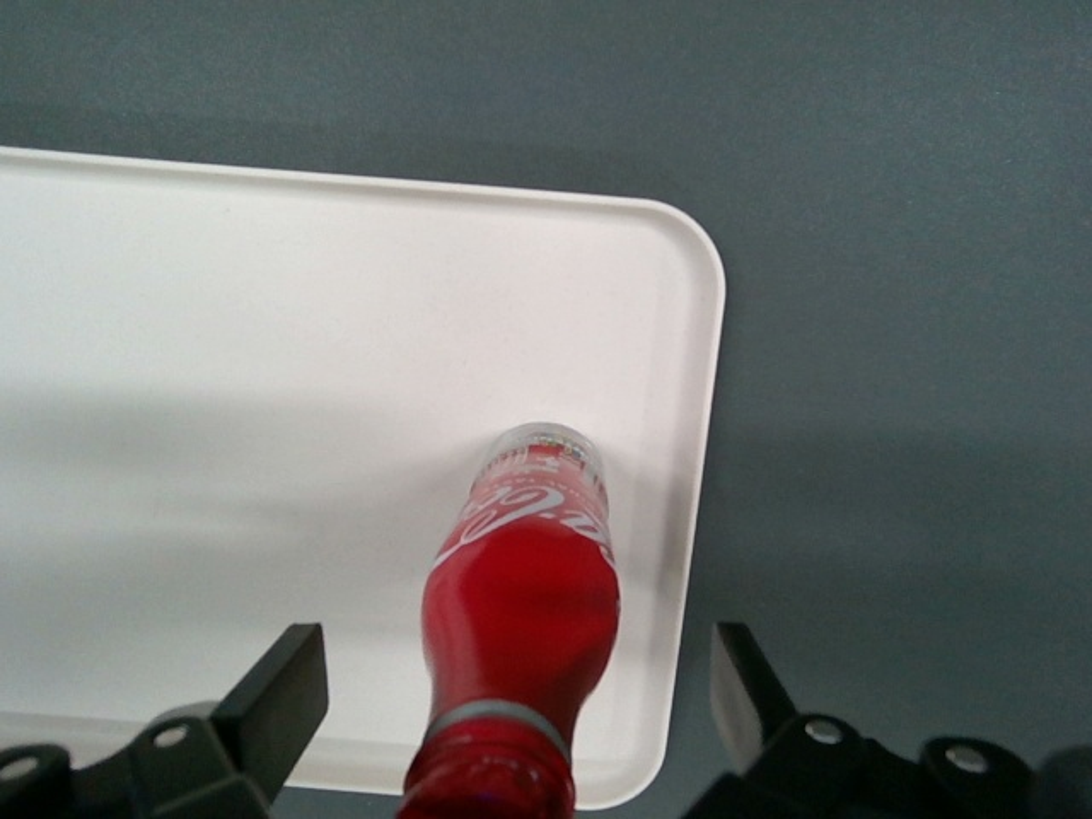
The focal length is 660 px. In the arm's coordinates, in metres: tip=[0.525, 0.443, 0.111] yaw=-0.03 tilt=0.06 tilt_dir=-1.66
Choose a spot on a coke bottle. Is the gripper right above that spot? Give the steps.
Coke bottle: at (522, 640)
Spot straight below the gripper: (533, 481)
Offset right in the image ~ 0.004 m
Offset up in the image ~ 0.011 m, ignoring height (the point only appears below the landing spot because of the viewpoint)
Image right, in the arm's axes = (cos(yaw), sin(yaw)) = (cos(-0.03), sin(-0.03)) = (1.000, -0.030)
Image up, in the arm's axes = (-sin(yaw), cos(yaw)) = (0.030, 1.000)
Move = offset right * image right + offset up * image up = 0.004 * (1.000, -0.030) + 0.011 * (0.030, 1.000) = (0.004, 0.011) m
Target = tip + move = (0.525, 0.443) + (0.004, 0.011) = (0.529, 0.454) m
Length of the move = sqrt(0.004**2 + 0.011**2) = 0.012 m
Lined up (within 0.02 m)? 0.012 < 0.02, so yes
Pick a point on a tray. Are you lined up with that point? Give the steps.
Tray: at (205, 342)
Spot straight below the gripper: (533, 481)
Offset right in the image ~ -0.132 m
Offset up in the image ~ 0.063 m
Image right, in the arm's axes = (cos(yaw), sin(yaw)) = (cos(-0.03), sin(-0.03)) = (1.000, -0.030)
Image up, in the arm's axes = (-sin(yaw), cos(yaw)) = (0.030, 1.000)
Move = offset right * image right + offset up * image up = -0.132 * (1.000, -0.030) + 0.063 * (0.030, 1.000) = (-0.130, 0.067) m
Target = tip + move = (0.525, 0.443) + (-0.130, 0.067) = (0.395, 0.510) m
Length of the move = sqrt((-0.130)**2 + 0.067**2) = 0.146 m
Lined up (within 0.02 m)? 0.146 >= 0.02, so no
